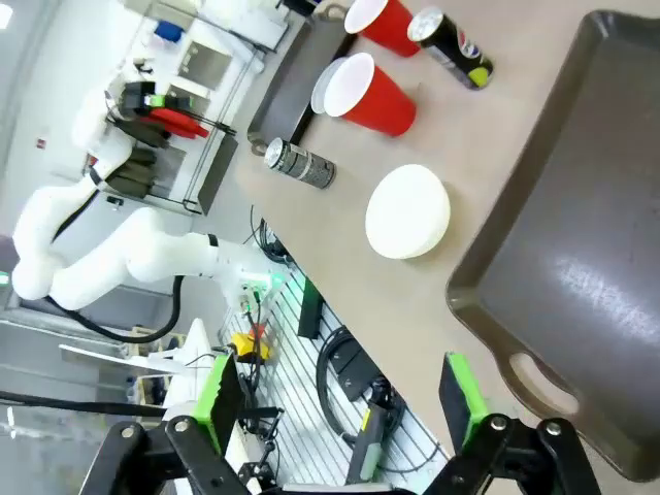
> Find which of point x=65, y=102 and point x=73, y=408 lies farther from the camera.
Point x=65, y=102.
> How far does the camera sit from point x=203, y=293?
327.4 centimeters.
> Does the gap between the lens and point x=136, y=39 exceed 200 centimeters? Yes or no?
Yes.
